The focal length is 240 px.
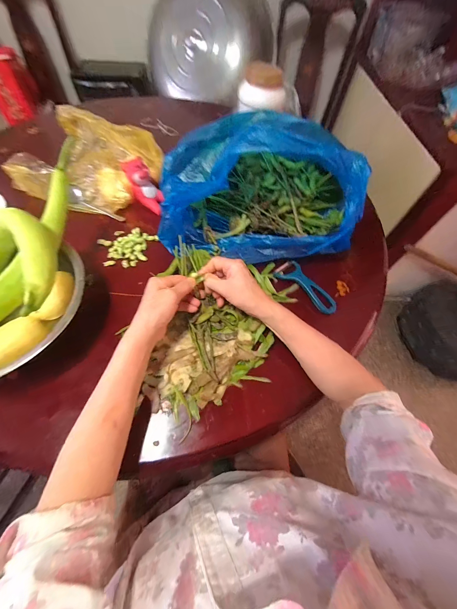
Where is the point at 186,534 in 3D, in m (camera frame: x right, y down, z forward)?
(-0.045, 0.244, 0.252)

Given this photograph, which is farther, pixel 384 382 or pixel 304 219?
pixel 384 382

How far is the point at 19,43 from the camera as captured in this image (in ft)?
4.057

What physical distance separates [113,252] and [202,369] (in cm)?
32.6

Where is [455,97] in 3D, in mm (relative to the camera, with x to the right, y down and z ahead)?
(835, -764, 875)

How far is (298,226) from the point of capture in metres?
0.511

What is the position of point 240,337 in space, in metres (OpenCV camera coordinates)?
(0.020, 0.055, 0.405)

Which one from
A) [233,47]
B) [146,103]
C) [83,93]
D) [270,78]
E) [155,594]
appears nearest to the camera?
[155,594]

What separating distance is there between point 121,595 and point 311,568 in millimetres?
173

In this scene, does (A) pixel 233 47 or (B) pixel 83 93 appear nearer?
(A) pixel 233 47

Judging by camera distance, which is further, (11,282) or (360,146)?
(360,146)

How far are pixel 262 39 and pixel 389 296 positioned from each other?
141.0cm

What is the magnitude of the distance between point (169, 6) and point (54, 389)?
67.42 inches

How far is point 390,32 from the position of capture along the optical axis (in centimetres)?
105.3

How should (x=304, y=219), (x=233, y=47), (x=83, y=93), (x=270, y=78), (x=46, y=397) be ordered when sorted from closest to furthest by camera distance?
(x=46, y=397) < (x=304, y=219) < (x=270, y=78) < (x=233, y=47) < (x=83, y=93)

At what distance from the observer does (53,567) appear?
207 mm

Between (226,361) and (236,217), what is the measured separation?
34.6 centimetres

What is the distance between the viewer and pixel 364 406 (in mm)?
339

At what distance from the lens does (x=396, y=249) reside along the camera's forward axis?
1236mm

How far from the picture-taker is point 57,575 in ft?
0.668

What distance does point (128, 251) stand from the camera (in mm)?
518

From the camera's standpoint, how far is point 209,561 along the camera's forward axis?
215 mm

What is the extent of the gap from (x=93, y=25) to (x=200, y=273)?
1736mm
